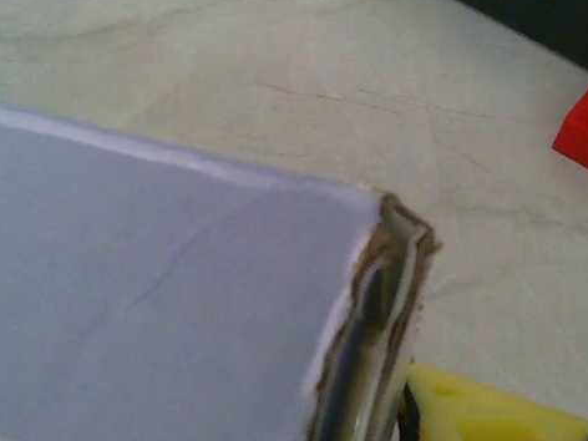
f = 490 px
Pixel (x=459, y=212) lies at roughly 17 cm from the camera.
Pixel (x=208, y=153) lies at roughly 21 cm from the camera.
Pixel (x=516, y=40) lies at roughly 20 cm from the camera.
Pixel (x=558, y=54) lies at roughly 19 cm from the camera.
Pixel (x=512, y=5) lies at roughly 19 cm from the camera.
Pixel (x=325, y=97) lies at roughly 21 cm from the camera.
